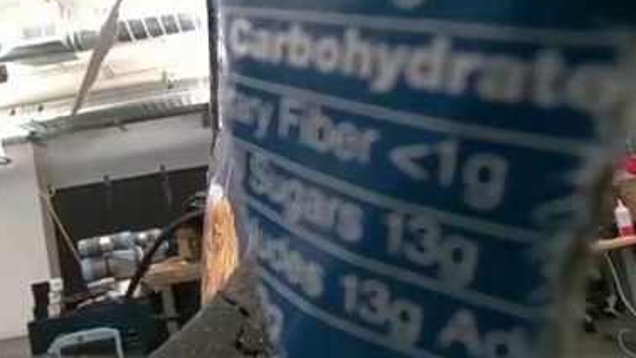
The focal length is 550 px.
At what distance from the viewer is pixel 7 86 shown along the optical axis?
3.615 metres

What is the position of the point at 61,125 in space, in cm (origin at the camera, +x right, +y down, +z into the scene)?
(-203.2, -42.4, 402.7)

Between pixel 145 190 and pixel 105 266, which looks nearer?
pixel 105 266

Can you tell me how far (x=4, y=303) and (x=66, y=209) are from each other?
883mm

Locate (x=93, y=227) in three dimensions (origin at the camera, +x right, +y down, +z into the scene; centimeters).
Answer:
(-175.5, 38.5, 404.1)

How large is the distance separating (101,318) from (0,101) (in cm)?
211.9

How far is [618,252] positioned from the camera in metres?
3.664

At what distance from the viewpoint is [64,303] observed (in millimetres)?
2611

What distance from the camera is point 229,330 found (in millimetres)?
63

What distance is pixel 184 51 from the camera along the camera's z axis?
3.906 meters

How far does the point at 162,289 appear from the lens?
2550 millimetres

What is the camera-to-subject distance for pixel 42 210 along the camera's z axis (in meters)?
4.030

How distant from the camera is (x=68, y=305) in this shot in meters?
2.606

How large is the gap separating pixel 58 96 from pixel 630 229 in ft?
12.303

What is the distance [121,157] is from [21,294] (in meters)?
1.338

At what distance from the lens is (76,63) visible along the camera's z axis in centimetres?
370.8

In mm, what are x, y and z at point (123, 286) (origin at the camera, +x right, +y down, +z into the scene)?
(-969, 538, 2611)

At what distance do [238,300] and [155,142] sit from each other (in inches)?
170.93

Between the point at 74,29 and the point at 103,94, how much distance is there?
646 mm
